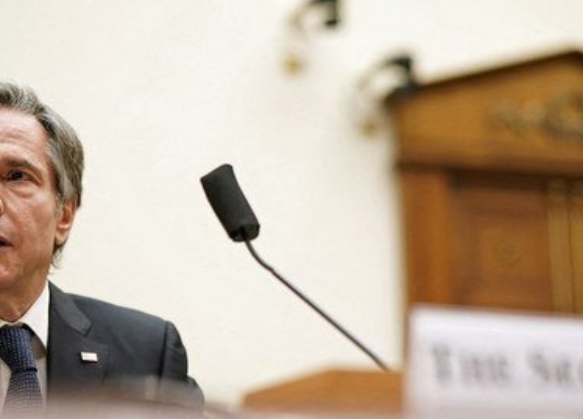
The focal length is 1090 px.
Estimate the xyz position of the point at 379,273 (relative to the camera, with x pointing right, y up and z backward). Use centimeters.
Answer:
(32, -23, -395)

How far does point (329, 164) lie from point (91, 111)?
890mm

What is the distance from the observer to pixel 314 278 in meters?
3.85

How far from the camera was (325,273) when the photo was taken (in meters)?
3.87

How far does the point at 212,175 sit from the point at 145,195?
2.28 meters

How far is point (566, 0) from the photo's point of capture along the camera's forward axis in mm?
4465

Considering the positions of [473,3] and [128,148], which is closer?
[128,148]

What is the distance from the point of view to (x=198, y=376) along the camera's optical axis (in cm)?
356

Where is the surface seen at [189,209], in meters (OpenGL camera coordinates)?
(-0.34, 0.00, -3.61)

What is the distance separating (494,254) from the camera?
4205 millimetres

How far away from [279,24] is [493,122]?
0.91 m

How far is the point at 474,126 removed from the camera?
419cm

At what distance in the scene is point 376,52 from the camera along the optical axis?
4147 millimetres

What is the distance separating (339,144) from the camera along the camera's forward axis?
13.2ft

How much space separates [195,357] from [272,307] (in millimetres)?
317

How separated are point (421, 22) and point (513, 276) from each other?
3.42ft

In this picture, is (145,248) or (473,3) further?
(473,3)

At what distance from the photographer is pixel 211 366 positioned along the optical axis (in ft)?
11.9

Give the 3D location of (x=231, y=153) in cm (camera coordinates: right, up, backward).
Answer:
(-21, 20, -386)

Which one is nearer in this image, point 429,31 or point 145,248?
point 145,248

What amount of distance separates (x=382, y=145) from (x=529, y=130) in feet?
2.04
